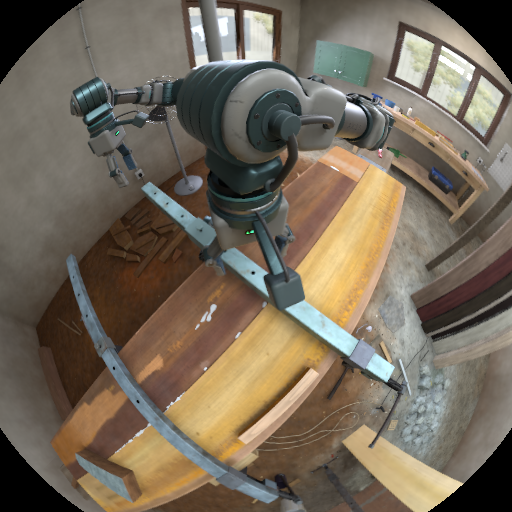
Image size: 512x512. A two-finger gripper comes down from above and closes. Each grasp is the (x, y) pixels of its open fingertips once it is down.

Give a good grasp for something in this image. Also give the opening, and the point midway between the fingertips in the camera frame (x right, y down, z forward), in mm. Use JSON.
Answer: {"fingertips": [[266, 399], [284, 417]], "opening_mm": 65, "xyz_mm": [45, 349, 322]}

